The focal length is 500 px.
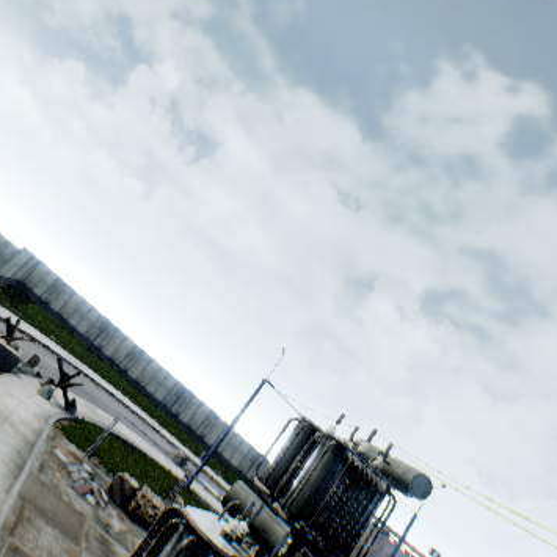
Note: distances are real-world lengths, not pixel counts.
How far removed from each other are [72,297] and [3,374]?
108 ft

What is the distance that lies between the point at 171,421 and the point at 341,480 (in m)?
37.4

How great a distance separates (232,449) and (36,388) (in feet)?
121

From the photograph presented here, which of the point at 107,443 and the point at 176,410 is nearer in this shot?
the point at 107,443

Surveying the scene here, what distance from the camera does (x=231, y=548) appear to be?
470 inches

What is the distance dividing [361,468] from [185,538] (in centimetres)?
713

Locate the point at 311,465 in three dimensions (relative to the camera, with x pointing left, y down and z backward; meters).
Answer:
(-0.91, 5.78, -17.22)

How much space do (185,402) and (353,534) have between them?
41460mm

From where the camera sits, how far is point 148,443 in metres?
33.9

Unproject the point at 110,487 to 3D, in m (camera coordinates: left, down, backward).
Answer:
(6.30, 7.48, -19.27)

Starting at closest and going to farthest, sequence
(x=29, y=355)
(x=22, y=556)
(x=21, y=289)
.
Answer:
(x=22, y=556)
(x=29, y=355)
(x=21, y=289)

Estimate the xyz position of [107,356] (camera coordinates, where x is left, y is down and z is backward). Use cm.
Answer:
(1853, 802, -5383)

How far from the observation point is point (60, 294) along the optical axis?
52.4m

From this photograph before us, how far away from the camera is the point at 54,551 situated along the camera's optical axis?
12.8 metres

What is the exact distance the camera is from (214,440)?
57136 mm

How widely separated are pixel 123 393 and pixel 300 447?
2955cm

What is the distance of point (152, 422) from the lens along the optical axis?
43207 millimetres

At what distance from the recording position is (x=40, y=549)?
40.3 feet

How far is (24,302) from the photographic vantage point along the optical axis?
43.8 meters

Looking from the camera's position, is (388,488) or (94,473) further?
(94,473)

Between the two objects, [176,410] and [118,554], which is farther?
[176,410]

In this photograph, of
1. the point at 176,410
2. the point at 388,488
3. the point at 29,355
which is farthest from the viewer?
the point at 176,410

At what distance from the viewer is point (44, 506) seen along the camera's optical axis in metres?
14.3
